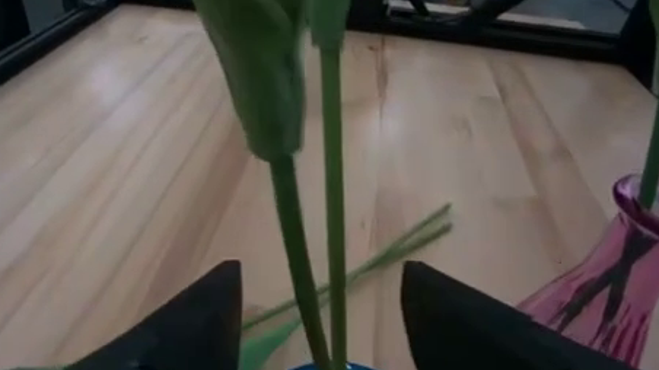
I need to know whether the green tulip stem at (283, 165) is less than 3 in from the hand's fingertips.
yes

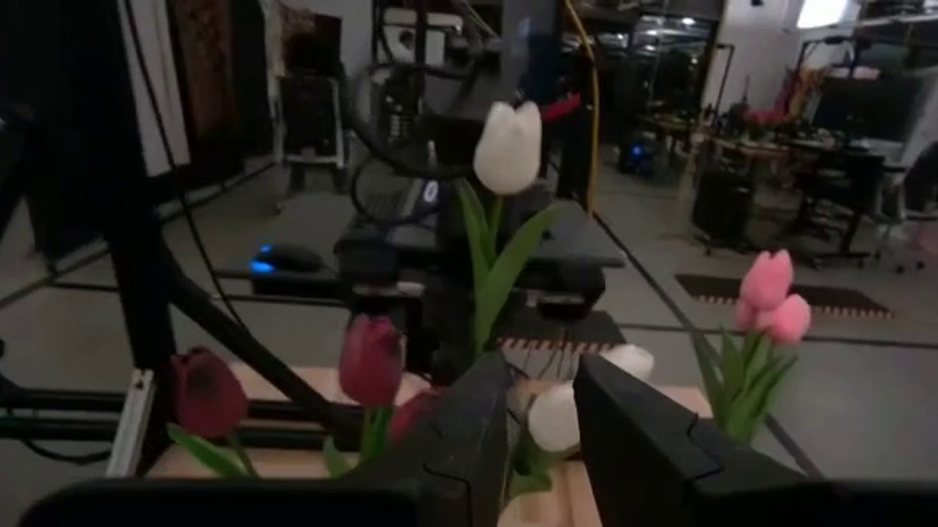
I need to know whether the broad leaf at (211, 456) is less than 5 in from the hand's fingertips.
no

